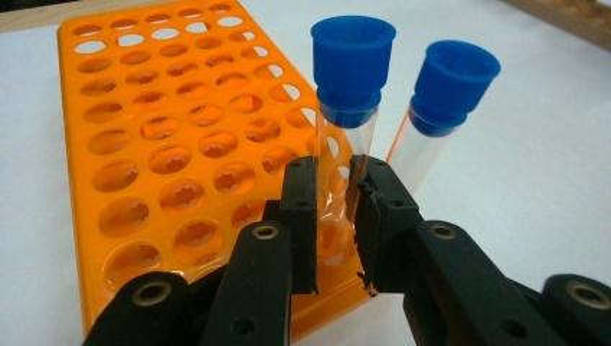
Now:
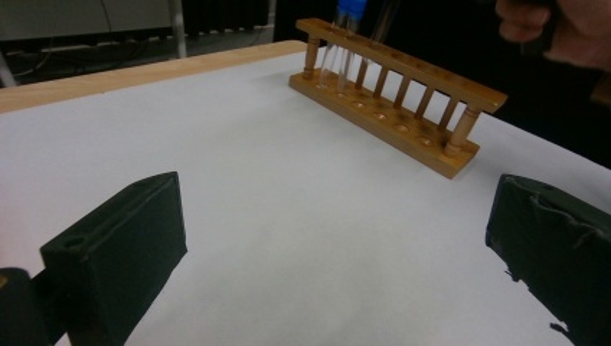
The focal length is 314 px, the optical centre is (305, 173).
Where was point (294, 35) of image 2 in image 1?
out of view
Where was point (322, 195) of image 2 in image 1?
[517, 72]
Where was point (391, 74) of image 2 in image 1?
out of view
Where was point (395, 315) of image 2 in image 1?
[607, 163]
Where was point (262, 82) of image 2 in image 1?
out of view
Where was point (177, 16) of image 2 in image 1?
out of view
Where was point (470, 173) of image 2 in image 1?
out of view
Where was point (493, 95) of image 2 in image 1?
out of view
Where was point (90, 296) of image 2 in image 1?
on the gripper
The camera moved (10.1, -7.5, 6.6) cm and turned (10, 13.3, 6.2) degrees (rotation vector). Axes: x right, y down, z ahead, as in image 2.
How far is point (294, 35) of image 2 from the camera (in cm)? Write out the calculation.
Match in image 1: out of view, so can't triangulate
Estimated depth ≈ 140.9 cm
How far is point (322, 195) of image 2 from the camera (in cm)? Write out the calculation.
Match in image 1: (517, 72)
Lens distortion: small
Corrected for the turn = (517, 72) rotated by (-10, -13.3, -6.2) degrees = (411, 122)
Parallax in x = 411 − 322 = 89 px
Pixels from centre = 411 − 305 = 106 px
Depth = (focal length × move right − pixels from centre × move ahead) / parallax = (314 × 10.1 − 106 × 6.6) / 89 = (3171.4 − 699.6) / 89 = 2471.8 / 89 = 27.8 cm
